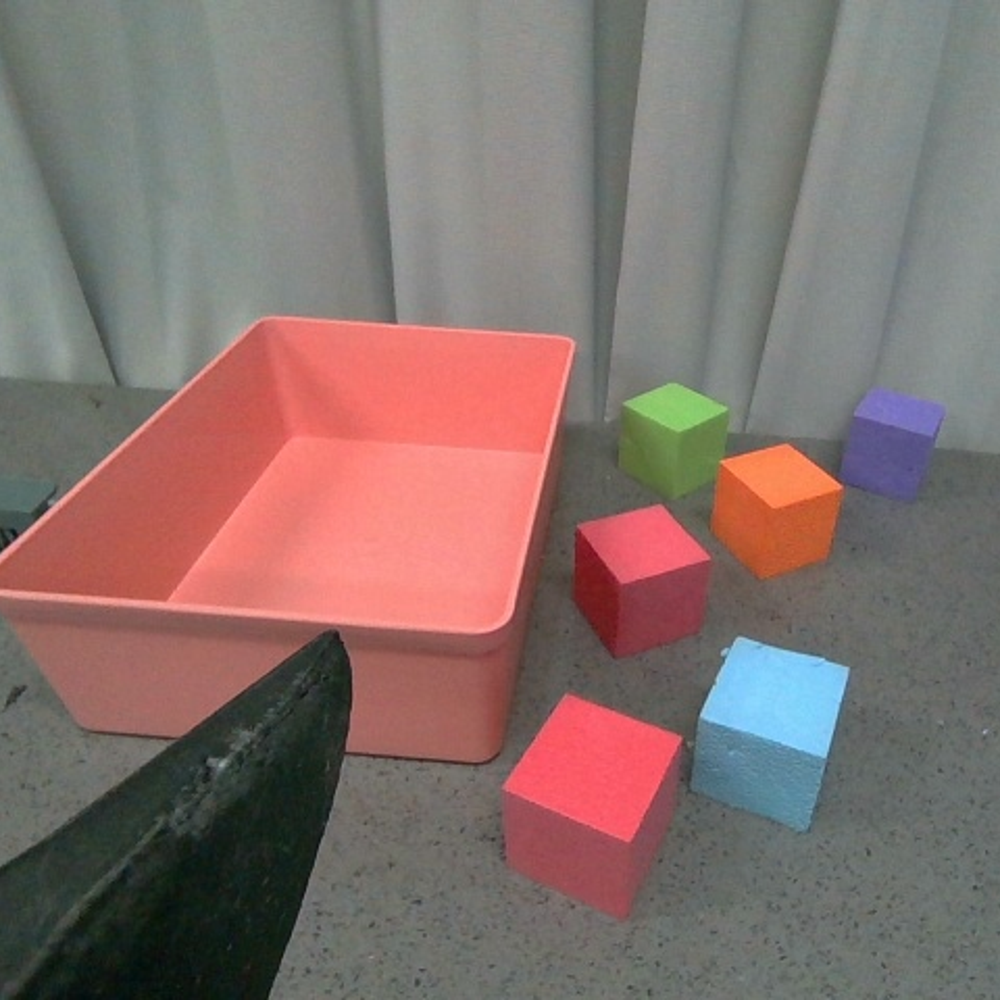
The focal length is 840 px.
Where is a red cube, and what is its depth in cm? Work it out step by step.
Pixel: (590, 790)
Edge pixels: (551, 886), (625, 716)
Size in pixels = √((625 - 551)² + (886 - 716)²) = 185 px
Real size ≈ 8.0 cm
Depth = focal length × real size / size in pixels = 840 × 8.0 / 185 = 36.3 cm
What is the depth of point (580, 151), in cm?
61.9
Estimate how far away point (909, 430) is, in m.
0.624
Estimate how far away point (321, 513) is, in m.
0.591
